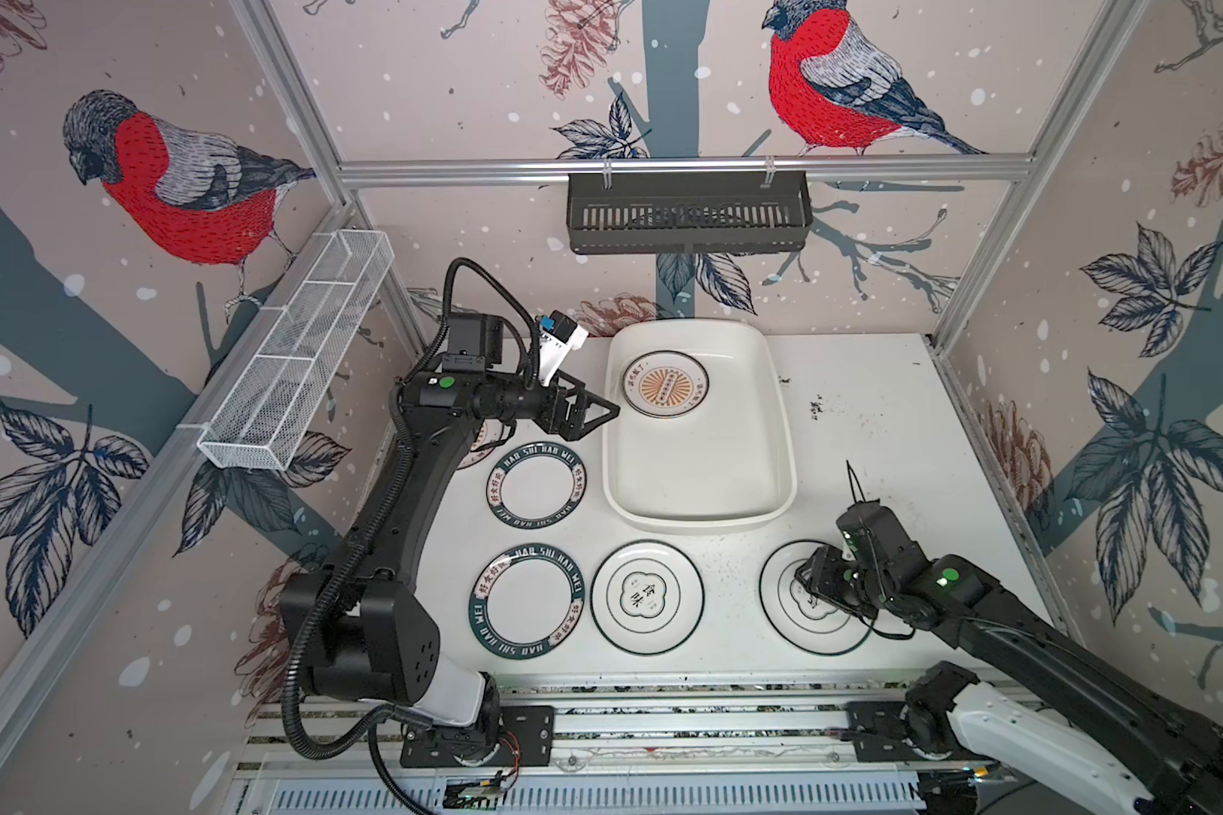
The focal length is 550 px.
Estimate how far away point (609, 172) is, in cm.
92.2
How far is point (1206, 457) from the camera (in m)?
0.65
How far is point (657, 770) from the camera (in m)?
0.73
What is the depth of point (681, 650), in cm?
81.4
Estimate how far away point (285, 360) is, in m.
0.78
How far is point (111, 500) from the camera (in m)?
0.58
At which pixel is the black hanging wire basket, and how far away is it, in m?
(609, 214), 0.956 m
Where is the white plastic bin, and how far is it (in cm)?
(696, 421), 108.7 cm
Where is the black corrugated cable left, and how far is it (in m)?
(382, 498), 0.476 m
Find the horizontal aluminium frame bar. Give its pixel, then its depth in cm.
(357, 172), 93.5 cm
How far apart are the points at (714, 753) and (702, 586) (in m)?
0.22
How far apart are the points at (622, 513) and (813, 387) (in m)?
0.52
